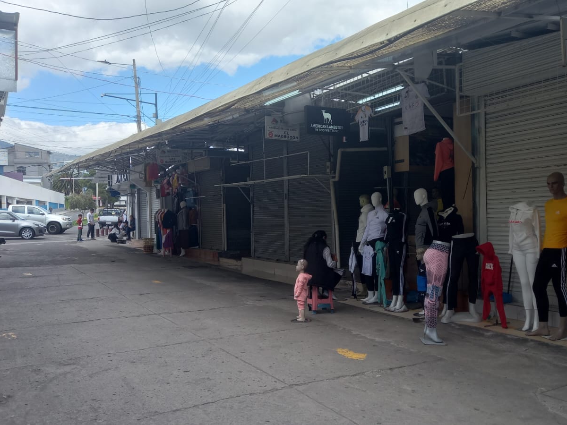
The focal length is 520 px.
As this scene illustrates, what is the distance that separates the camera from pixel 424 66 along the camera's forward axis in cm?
688

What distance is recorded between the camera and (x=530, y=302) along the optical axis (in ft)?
21.5

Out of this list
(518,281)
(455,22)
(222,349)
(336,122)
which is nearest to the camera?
(455,22)

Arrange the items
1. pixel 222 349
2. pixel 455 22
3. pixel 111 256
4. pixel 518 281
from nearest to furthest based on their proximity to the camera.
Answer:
pixel 455 22 < pixel 222 349 < pixel 518 281 < pixel 111 256

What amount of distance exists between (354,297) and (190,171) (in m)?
9.82

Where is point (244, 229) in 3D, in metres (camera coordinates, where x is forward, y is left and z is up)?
(16.44, 1.22, -0.53)

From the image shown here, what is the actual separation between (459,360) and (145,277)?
879 cm

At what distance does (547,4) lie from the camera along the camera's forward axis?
5.12m

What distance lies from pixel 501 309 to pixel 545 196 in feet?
5.34

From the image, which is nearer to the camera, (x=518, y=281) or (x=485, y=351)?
(x=485, y=351)

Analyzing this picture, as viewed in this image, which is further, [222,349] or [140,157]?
[140,157]

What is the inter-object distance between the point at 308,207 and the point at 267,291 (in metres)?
2.32

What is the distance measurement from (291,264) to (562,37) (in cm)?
846

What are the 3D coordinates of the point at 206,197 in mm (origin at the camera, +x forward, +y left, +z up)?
(17567, 2569, 499)

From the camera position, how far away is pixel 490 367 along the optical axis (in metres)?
5.26

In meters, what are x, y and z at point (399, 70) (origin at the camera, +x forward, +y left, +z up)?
(7.09, -1.59, 1.97)

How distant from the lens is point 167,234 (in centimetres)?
1834

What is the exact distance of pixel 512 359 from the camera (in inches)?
217

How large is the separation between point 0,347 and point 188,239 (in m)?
12.1

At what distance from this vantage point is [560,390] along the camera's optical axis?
4.55 meters

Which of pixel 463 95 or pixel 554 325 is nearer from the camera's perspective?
pixel 554 325

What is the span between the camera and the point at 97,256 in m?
18.2

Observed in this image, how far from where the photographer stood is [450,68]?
7.59 metres
